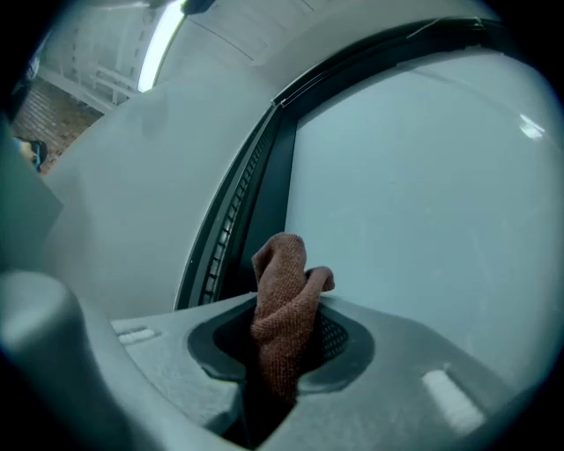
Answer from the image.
(1) Depth to the point at (183, 224), please. A rough figure will do.
Solution: 164 mm
(2) does the point at (364, 200) sit closer to the lens than the point at (223, 183) does
(Y/N)
Solution: Y
(3) What's the camera depth reading for the point at (374, 151)? A rough figure will do.
Solution: 143 mm
(4) Estimate how far from the lens the point at (300, 127) is. A rough figure will do.
Solution: 356 mm
(5) I want to know how far the point at (364, 200) is from the point at (374, 151). A rough figure will do.
Solution: 80 mm
